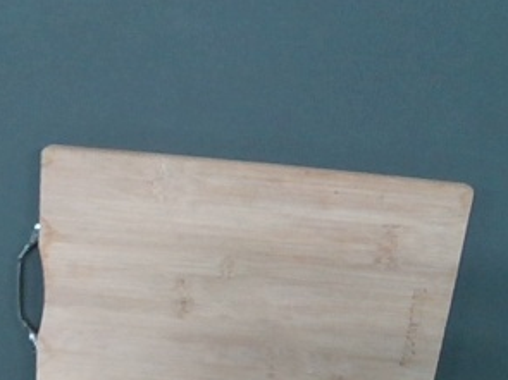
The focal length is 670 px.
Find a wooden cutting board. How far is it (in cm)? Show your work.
Pixel: (254, 303)
Opposite edges: (45, 282), (444, 321)
Apparent span = √((444 − 45)² + (321 − 282)²) = 401 px
Actual span ≈ 32.2 cm
Distance from the camera = focal length × actual span / apparent span = 670 × 32.2 / 401 = 53.8 cm
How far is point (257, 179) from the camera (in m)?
0.508
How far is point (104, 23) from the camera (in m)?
0.490
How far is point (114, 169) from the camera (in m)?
0.509
